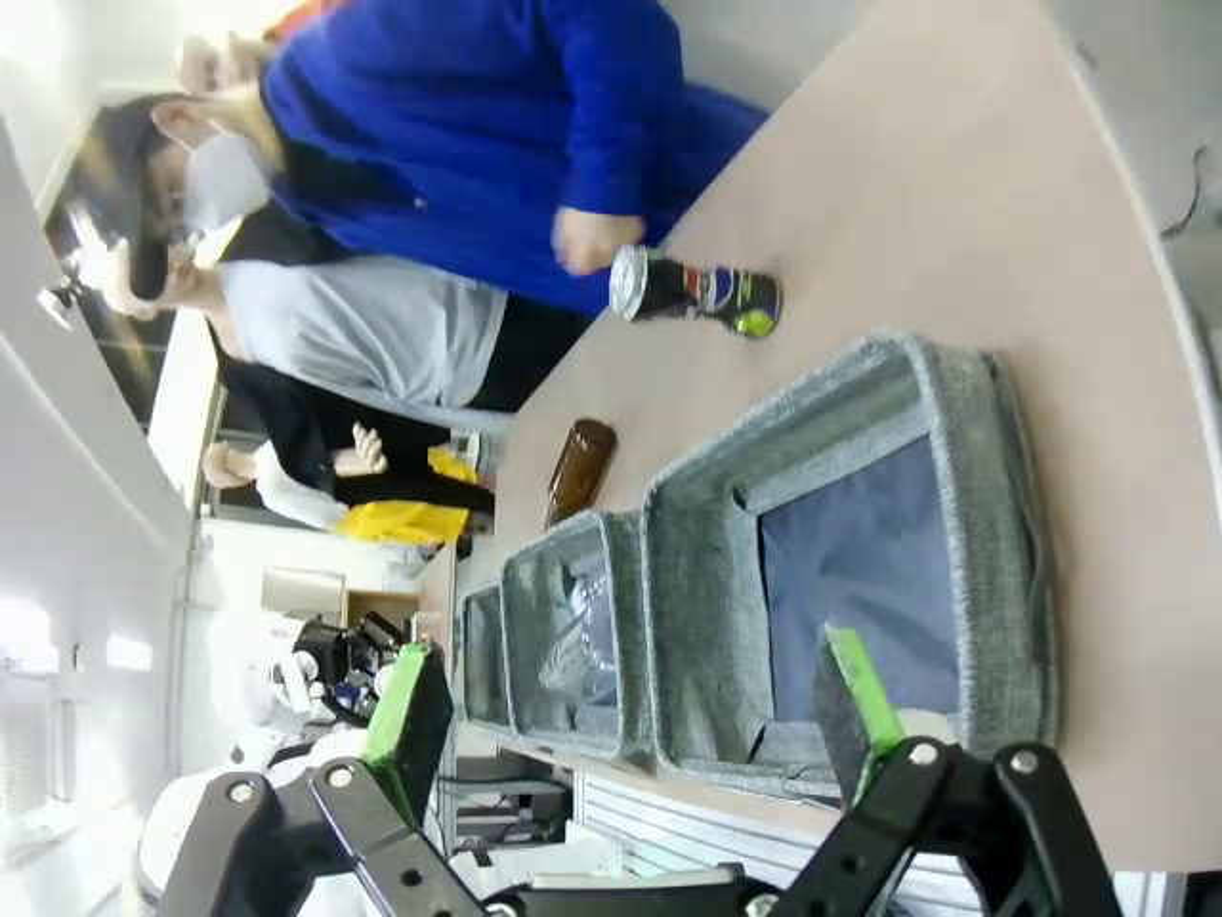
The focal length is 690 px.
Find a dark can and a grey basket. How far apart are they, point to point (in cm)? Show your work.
Dark can: pixel (655, 285), depth ≈ 50.0 cm
Grey basket: pixel (902, 390), depth ≈ 37.6 cm
Offset across the image ≈ 16.4 cm
Depth offset = 50.0 − 37.6 = 12.4 cm
Straight-line distance = √(offset across the image² + depth offset²) = √(16.4² + 12.4²) = 20.6 cm
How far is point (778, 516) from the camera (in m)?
0.51
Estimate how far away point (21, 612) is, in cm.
217.6
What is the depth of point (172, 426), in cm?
469.8
